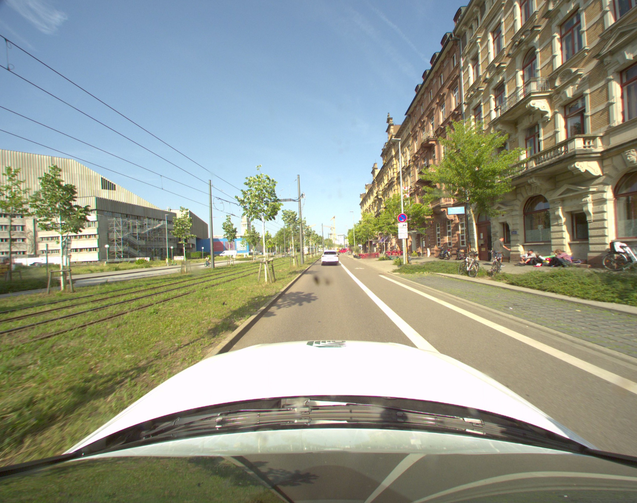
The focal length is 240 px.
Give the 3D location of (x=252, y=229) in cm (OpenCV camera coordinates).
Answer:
(-1222, -361, 4140)

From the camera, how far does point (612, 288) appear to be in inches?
220

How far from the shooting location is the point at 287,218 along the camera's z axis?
20957 millimetres

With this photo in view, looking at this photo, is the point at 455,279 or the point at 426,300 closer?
the point at 426,300

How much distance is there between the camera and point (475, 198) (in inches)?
446

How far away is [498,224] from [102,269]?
43.2m

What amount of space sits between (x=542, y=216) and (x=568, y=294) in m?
13.7

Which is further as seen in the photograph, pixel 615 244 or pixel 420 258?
pixel 420 258

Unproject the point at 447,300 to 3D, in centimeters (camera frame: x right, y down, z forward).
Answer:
(368, 146, 705)

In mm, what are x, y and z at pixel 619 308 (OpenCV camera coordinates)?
(6064, 1175, 4867)

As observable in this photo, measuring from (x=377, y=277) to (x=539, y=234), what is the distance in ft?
31.6

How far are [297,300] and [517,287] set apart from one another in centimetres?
692

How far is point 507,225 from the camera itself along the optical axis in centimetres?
1620

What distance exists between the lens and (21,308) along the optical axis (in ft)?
25.7

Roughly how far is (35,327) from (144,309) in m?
2.04

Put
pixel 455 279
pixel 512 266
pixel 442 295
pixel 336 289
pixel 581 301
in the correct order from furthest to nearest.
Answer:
pixel 512 266
pixel 455 279
pixel 336 289
pixel 442 295
pixel 581 301

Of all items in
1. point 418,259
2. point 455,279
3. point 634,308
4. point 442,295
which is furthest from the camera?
point 418,259

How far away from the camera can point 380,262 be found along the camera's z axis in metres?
24.1

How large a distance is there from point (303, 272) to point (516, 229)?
13579 millimetres

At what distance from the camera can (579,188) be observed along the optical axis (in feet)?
35.0

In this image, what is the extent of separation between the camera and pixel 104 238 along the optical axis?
5580 centimetres

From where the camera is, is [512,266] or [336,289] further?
[512,266]

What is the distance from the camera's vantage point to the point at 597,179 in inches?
400
